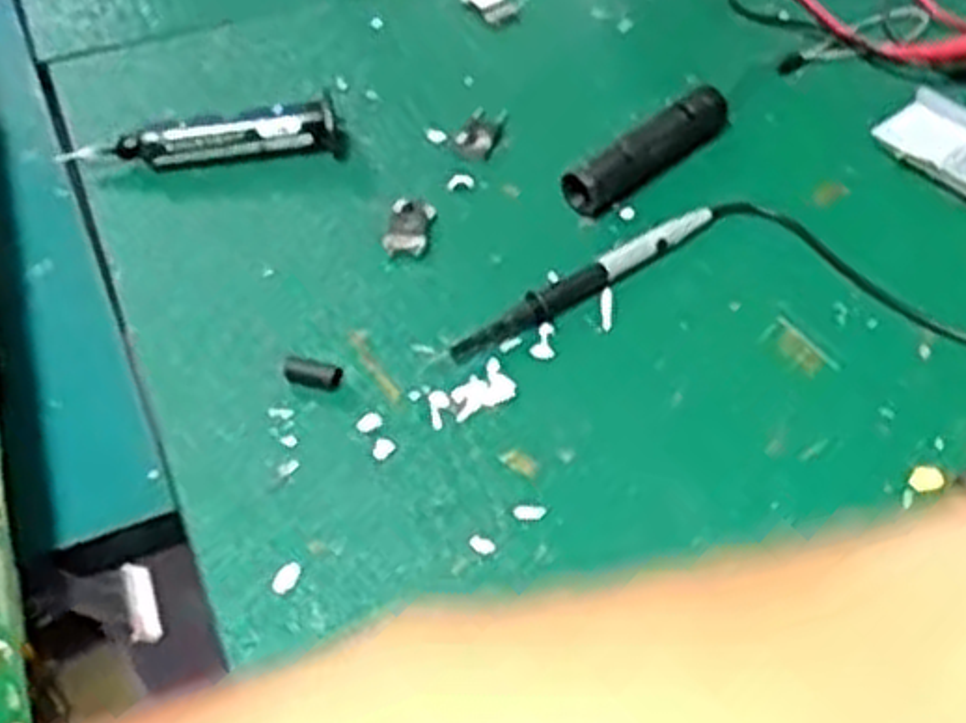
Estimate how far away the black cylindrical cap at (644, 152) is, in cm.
55.4
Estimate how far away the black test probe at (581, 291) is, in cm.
50.8
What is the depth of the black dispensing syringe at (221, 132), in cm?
55.4
